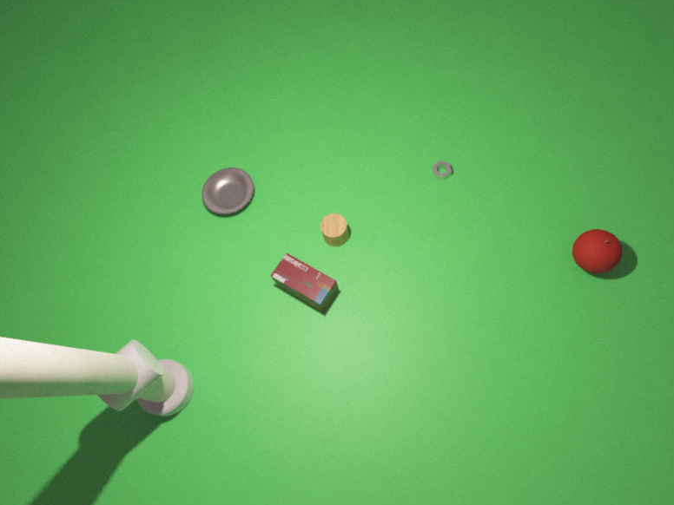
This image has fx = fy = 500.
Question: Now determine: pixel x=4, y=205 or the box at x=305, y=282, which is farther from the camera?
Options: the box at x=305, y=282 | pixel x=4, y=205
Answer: pixel x=4, y=205

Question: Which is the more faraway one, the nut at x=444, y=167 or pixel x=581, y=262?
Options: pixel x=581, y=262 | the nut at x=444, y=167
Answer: the nut at x=444, y=167

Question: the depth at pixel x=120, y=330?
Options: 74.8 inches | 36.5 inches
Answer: 36.5 inches

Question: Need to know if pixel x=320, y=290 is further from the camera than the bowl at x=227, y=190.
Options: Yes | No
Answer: No

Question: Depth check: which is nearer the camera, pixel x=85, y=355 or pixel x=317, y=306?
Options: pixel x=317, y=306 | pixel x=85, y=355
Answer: pixel x=85, y=355

